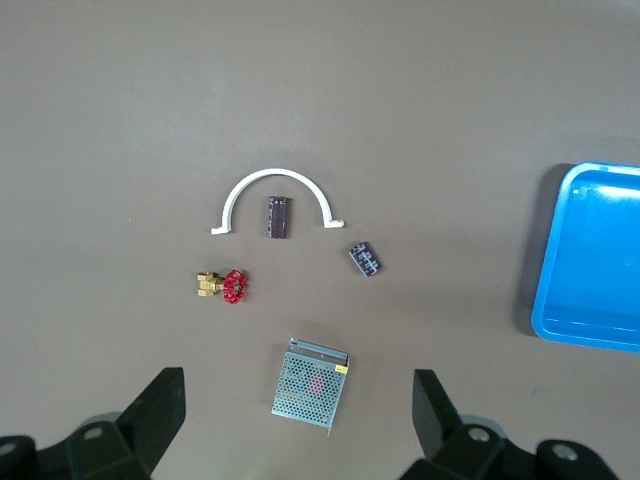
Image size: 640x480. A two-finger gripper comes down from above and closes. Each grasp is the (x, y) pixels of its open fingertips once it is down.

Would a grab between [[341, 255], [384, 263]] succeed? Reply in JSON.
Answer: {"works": true}

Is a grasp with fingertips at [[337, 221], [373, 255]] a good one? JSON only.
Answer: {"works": false, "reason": "finger_hits_object"}

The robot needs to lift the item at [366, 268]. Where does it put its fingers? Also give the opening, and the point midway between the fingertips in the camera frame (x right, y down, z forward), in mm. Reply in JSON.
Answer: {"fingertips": [[351, 266], [377, 249]], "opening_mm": 47, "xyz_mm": [63, 21, 594]}

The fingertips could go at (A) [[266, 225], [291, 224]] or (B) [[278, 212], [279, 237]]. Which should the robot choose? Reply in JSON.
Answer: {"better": "A", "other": "finger_hits_object"}

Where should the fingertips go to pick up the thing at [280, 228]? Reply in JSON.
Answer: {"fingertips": [[264, 216], [293, 217]]}

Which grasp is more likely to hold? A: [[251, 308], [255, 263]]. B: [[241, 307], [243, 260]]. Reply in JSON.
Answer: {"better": "B", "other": "misses"}

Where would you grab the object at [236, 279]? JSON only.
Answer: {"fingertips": [[235, 306], [238, 260]]}

